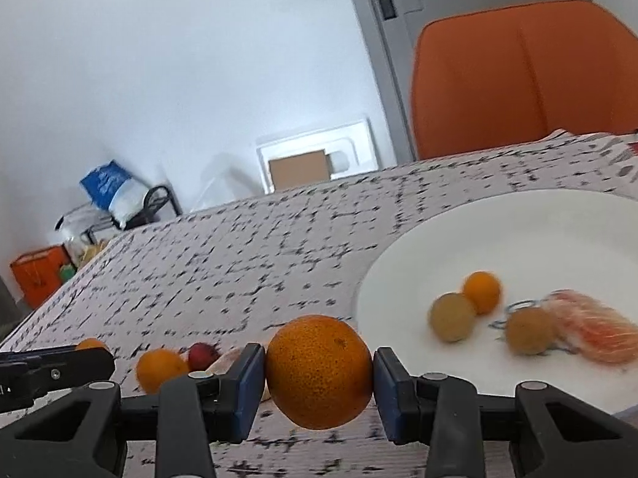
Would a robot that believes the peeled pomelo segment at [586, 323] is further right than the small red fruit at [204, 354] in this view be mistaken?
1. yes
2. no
2
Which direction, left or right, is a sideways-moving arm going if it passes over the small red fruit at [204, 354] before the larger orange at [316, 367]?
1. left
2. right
2
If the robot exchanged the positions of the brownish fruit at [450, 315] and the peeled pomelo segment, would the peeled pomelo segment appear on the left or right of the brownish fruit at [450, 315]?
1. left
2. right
1
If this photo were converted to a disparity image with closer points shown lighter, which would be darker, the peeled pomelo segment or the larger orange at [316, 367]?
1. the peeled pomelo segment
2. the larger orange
1
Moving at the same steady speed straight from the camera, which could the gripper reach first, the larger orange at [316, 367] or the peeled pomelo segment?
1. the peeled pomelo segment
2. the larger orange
2
